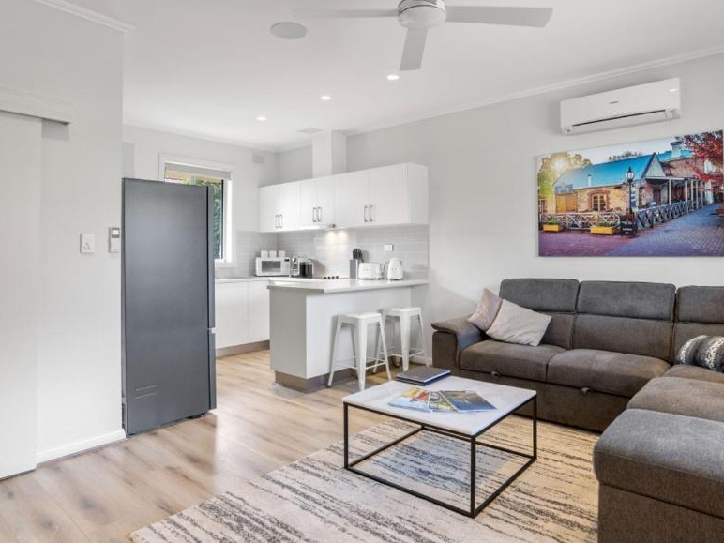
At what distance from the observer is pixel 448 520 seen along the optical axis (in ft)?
6.94

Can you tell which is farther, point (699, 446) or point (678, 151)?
point (678, 151)

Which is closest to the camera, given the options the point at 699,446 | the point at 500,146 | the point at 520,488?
the point at 699,446

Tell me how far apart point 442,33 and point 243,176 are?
3.91 metres

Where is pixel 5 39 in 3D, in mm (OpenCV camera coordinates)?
(-1945, -1264, 2636)

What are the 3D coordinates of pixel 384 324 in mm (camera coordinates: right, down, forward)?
(220, 522, 4619)

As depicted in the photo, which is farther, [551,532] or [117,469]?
[117,469]

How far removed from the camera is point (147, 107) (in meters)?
4.76

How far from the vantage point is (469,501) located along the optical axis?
2.27m

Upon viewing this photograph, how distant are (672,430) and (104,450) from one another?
3.08 metres

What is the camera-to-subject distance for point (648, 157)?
366cm

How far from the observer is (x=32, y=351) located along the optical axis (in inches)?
105

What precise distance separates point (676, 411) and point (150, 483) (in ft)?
8.85

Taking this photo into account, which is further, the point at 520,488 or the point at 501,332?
the point at 501,332

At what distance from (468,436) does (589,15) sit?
264 cm

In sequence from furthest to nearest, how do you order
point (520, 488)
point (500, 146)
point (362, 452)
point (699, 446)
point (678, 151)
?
point (500, 146)
point (678, 151)
point (362, 452)
point (520, 488)
point (699, 446)

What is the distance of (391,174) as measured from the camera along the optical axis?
491 cm

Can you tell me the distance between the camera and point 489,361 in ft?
11.7

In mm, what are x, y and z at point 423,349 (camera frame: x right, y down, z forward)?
(661, 832, 5050)

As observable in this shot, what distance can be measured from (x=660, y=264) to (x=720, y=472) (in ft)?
8.12

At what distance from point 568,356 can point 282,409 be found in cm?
218

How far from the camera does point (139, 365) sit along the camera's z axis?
3242mm

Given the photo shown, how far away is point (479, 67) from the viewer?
3.74 m
